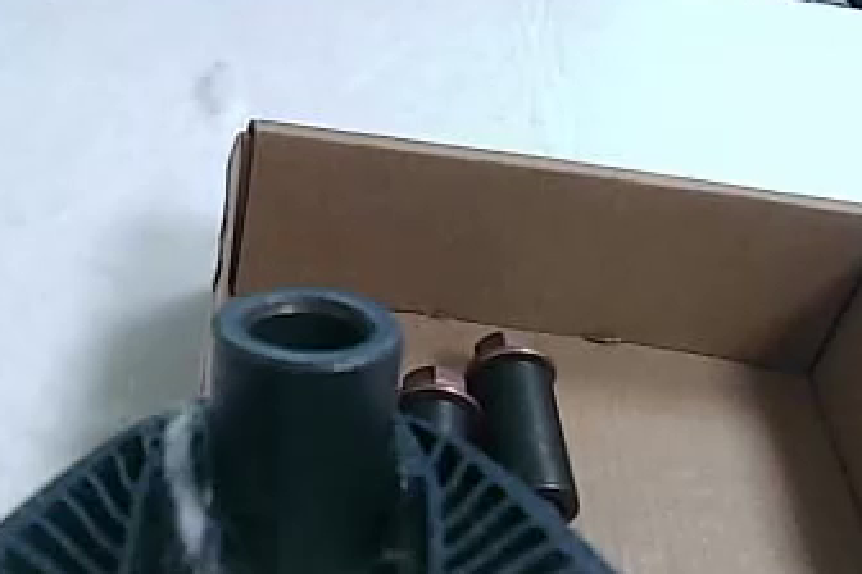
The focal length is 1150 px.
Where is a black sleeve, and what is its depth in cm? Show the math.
Pixel: (306, 457)
Opposite edges: (168, 484), (404, 484)
Apparent size = 404 − 168 = 236 px
Actual size ≈ 2.5 cm
Depth = focal length × actual size ÷ apparent size = 1150 × 2.5 ÷ 236 = 12.2 cm
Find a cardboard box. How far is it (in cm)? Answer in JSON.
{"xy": [570, 254], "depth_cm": 28.1}
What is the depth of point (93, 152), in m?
0.325
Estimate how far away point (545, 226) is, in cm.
27.5
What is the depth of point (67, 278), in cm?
28.6
